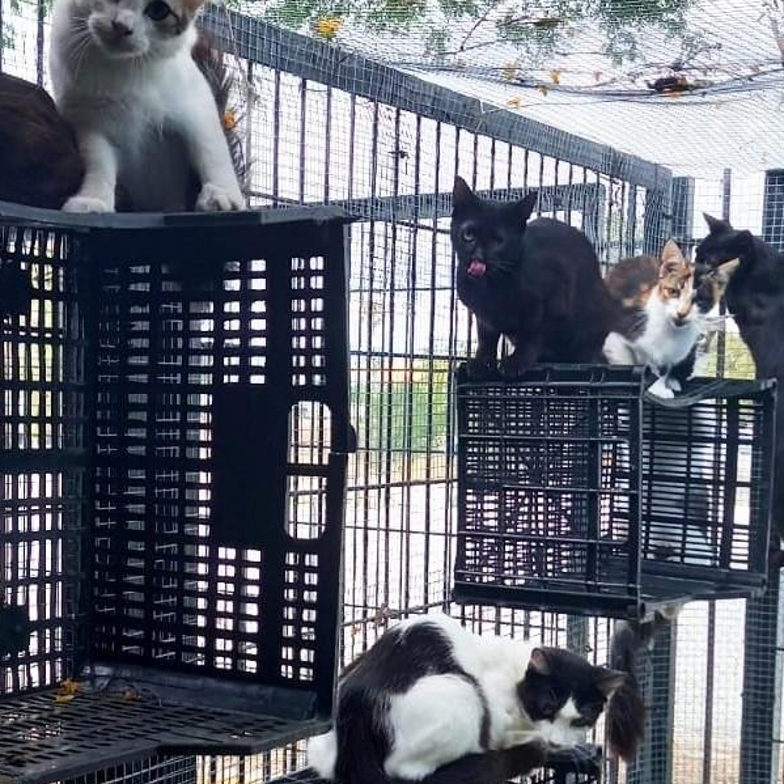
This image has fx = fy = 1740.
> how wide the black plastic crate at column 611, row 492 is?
1.2 feet
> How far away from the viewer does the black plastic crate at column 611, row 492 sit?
6.4 feet
